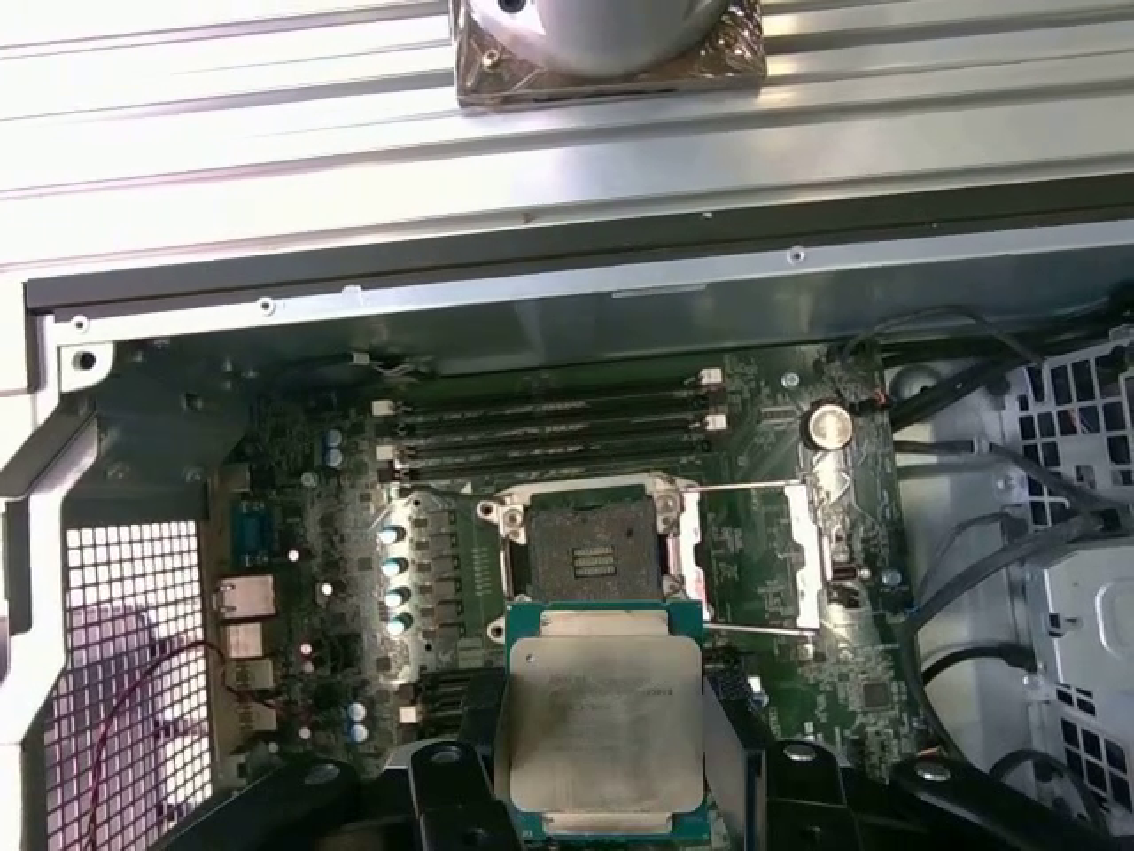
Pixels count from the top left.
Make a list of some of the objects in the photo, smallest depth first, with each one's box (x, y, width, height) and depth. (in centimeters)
- black cable: [904, 514, 200, 121]; 25.0 cm
- black cable: [893, 440, 236, 72]; 28.1 cm
- black cable: [266, 349, 150, 39]; 29.3 cm
- black cable: [881, 300, 253, 67]; 29.4 cm
- black cable: [989, 748, 120, 87]; 29.9 cm
- black cable: [897, 624, 70, 138]; 30.3 cm
- silver coin cell battery: [803, 402, 51, 48]; 32.1 cm
- black cable: [921, 642, 116, 42]; 32.1 cm
- green computer motherboard: [218, 346, 705, 431]; 32.5 cm
- black cable: [889, 358, 137, 75]; 33.2 cm

